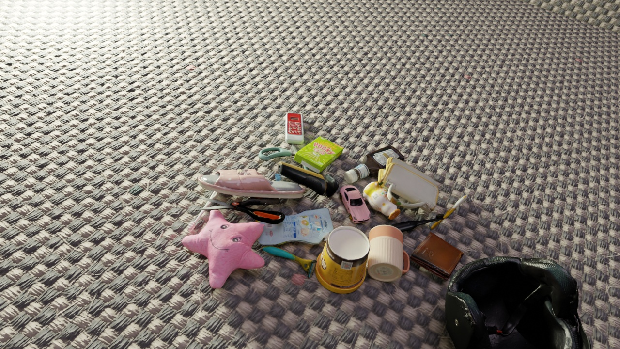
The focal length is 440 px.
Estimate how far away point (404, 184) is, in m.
1.14
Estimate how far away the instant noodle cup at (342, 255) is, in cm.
99.5
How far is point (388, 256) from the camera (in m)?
1.00
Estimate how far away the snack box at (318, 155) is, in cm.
127.3
